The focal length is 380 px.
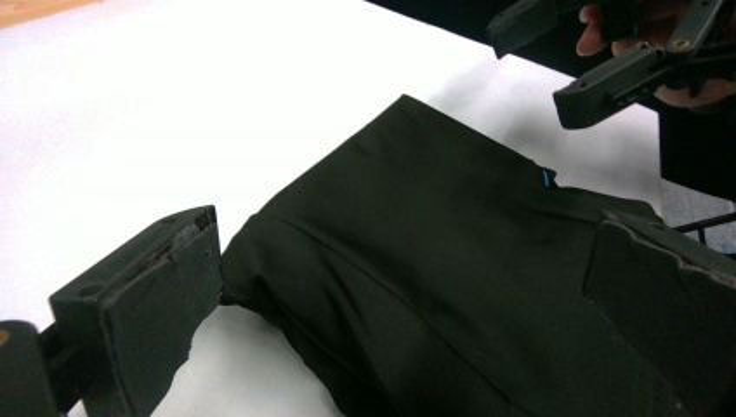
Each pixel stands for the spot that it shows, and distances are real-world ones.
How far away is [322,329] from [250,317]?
41 millimetres

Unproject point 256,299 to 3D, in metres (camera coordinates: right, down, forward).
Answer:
(-0.046, 0.038, 0.156)

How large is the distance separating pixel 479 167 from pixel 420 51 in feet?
0.585

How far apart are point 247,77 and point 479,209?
0.203 meters

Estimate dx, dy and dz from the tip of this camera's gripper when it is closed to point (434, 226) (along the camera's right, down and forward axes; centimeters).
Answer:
(2.8, 0.3, 9.8)

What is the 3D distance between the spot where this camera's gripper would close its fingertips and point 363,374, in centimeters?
6.6

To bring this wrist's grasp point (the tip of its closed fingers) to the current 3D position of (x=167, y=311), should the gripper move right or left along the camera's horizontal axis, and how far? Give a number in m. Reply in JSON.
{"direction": "left", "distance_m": 0.047}

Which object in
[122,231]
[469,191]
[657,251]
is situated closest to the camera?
[657,251]

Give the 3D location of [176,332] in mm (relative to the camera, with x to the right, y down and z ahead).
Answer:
(-37, 24, 72)

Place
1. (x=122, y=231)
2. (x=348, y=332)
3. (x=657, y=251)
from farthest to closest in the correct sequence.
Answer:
(x=122, y=231), (x=348, y=332), (x=657, y=251)

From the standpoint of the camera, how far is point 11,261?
171 millimetres

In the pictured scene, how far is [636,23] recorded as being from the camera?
0.728ft

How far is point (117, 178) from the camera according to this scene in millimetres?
210

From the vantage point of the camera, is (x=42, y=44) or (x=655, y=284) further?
(x=42, y=44)

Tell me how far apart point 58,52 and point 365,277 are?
0.977ft

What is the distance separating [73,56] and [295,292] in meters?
0.274

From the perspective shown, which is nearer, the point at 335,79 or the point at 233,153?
the point at 233,153

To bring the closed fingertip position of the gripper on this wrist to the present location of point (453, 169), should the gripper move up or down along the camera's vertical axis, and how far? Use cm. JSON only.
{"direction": "up", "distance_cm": 3.3}

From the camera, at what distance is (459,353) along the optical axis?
161 millimetres

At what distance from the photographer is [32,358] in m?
0.051

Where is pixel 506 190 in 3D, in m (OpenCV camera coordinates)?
(0.087, -0.012, 0.239)

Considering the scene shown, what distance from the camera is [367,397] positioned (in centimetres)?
14.7

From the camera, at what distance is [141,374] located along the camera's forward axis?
62 mm

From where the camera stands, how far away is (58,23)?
31.3 cm

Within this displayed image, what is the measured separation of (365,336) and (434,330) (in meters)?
0.033

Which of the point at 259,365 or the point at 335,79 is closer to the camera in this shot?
the point at 259,365

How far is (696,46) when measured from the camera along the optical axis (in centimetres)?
17.0
